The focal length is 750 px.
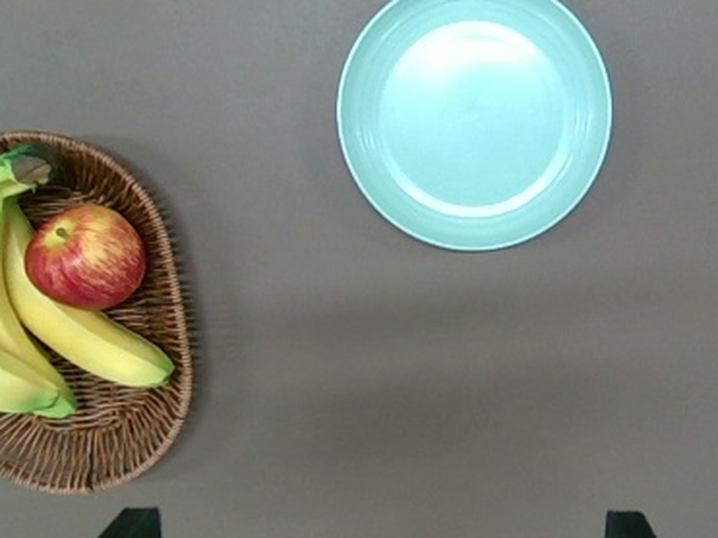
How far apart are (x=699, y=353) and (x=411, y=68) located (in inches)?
12.41

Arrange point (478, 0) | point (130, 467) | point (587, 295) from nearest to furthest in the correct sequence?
point (478, 0) < point (587, 295) < point (130, 467)

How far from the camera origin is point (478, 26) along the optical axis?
0.539 meters

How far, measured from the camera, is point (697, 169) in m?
0.545

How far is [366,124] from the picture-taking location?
1.815ft

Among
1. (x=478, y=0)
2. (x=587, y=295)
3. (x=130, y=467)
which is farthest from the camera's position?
(x=130, y=467)

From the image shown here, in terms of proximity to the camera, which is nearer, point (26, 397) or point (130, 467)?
point (26, 397)

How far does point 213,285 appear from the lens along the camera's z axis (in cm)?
60.3

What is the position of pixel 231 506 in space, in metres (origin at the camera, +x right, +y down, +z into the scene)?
(-0.103, 0.194, 0.636)

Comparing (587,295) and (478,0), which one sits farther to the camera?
(587,295)

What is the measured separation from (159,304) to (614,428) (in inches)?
14.64

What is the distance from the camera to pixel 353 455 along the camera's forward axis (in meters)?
0.616

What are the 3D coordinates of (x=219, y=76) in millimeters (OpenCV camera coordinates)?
(-104, -145, 572)

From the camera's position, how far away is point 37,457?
629 millimetres

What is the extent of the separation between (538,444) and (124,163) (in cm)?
39.3

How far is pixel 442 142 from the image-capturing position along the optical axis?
0.557 metres

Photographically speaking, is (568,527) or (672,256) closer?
(672,256)

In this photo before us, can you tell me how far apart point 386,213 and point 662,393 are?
0.263 meters

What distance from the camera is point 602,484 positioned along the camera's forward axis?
598mm

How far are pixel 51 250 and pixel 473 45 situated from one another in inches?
13.17

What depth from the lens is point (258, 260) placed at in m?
0.595

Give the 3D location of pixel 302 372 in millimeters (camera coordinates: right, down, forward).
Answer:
(-43, 82, 608)

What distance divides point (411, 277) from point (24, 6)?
35.5 cm
